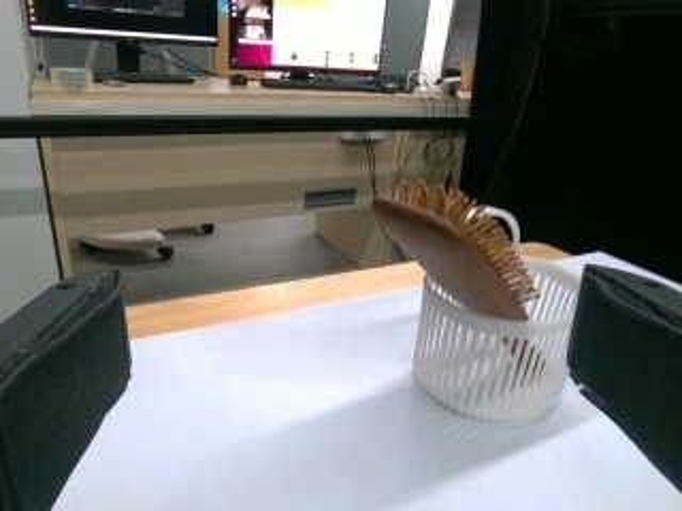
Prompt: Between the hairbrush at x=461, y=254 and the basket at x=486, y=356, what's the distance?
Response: About 101 millimetres.

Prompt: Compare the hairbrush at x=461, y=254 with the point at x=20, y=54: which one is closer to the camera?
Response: That would be the hairbrush at x=461, y=254.

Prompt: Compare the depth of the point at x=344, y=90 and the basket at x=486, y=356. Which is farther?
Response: The point at x=344, y=90.

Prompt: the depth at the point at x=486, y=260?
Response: 275 millimetres or so.

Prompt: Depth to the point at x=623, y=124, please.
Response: Roughly 1416 millimetres from the viewpoint.

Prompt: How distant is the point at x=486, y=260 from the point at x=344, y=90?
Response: Estimated: 1508 millimetres.

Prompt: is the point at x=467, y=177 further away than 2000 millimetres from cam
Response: no

